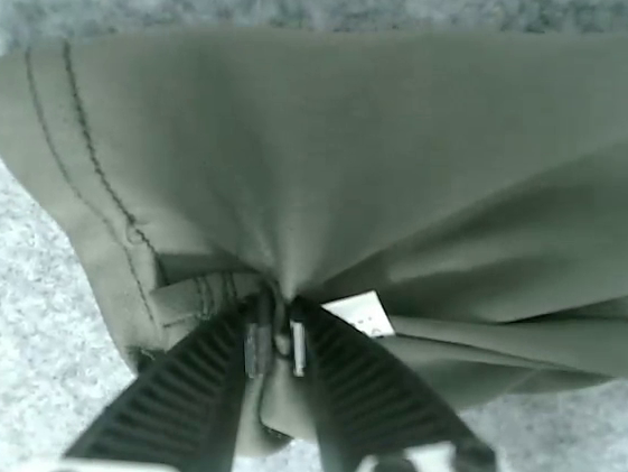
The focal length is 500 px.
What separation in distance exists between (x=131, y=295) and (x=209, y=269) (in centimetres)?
2.1

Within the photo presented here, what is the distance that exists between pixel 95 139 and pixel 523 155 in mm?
98

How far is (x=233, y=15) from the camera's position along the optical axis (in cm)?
10.4

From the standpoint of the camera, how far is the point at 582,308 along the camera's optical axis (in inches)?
5.93

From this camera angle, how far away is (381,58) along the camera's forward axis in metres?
0.108

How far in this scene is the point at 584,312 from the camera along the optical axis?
151 millimetres

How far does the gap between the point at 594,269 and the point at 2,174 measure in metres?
0.153

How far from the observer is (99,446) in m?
0.081

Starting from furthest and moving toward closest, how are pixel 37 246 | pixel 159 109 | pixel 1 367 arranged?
pixel 1 367 > pixel 37 246 > pixel 159 109

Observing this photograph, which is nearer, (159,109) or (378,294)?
(159,109)

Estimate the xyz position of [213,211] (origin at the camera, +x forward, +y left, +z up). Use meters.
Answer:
(0.122, 0.025, 0.006)

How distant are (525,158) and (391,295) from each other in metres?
0.049

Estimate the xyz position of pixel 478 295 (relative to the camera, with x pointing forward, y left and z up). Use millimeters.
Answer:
(141, -46, -16)

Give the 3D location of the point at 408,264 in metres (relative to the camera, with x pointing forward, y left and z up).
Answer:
(0.137, -0.025, -0.008)

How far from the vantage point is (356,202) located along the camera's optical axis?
125mm

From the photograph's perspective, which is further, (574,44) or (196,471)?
(574,44)

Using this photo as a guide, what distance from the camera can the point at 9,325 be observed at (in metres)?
0.143

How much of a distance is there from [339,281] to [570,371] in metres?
0.082

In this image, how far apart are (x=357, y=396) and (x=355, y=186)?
0.051 metres

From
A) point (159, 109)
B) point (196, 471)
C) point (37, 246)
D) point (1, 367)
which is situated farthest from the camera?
point (1, 367)

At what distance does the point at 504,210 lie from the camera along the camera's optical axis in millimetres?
132

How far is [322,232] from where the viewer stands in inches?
5.04
